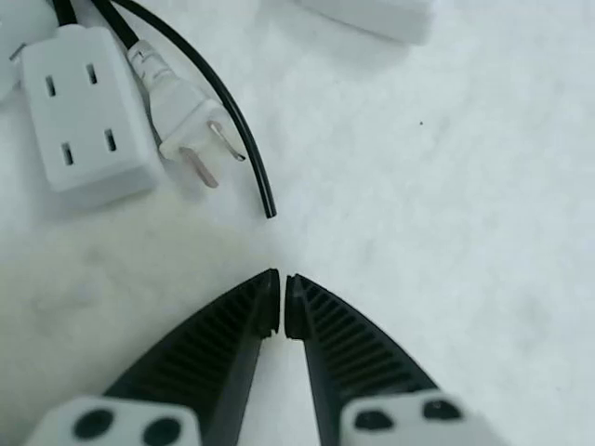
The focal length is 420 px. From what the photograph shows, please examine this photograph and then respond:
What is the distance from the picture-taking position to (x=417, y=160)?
0.471ft

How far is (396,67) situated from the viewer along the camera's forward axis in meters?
0.146

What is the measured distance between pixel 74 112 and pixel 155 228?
43mm

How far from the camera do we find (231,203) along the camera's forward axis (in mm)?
141

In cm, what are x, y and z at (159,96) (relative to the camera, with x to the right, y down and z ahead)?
(-4.4, -4.0, 14.0)

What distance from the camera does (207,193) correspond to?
141 millimetres

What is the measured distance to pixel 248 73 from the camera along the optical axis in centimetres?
14.5

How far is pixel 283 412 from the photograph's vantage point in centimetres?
13.1

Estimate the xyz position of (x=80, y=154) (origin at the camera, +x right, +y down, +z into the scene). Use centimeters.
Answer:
(-6.4, -1.9, 12.8)

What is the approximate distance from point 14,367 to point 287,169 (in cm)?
10.8

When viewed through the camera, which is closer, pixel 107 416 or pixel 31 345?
pixel 107 416

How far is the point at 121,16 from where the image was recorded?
14.6cm

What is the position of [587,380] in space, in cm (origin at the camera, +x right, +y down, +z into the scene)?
(9.6, 5.4, 13.7)

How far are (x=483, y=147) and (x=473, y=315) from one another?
2.23 inches

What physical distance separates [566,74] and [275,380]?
5.63 inches

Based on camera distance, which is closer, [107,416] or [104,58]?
[107,416]

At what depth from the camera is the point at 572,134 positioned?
0.145 meters

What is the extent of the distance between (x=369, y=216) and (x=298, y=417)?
6.7cm

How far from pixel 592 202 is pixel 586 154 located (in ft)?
0.055

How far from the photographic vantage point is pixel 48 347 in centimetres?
13.5
